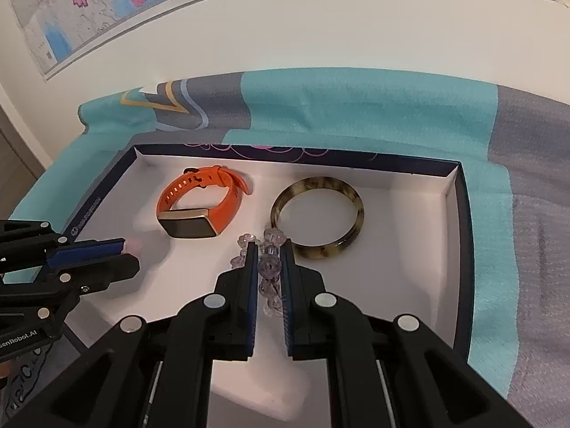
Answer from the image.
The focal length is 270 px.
What's the orange watch at (181,223)'s width?
a. 14.6 centimetres b. 6.7 centimetres c. 67.7 centimetres d. 31.4 centimetres
-> b
For my depth test, please say which of the orange watch at (181,223) and the box at (409,260) is the farther object.
a. the box b. the orange watch
-> b
